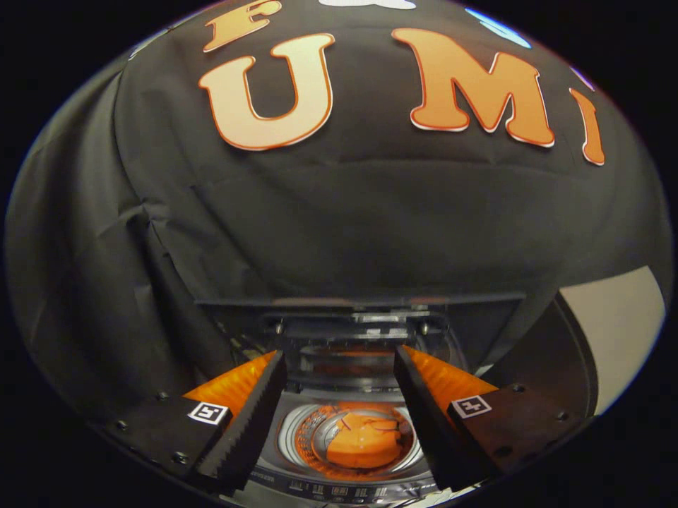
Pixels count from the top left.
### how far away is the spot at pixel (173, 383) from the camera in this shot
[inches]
19.1

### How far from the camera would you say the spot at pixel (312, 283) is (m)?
0.636

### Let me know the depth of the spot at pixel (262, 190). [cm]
49.3

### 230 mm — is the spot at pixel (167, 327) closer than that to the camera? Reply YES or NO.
NO

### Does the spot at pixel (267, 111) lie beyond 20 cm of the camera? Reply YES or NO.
YES

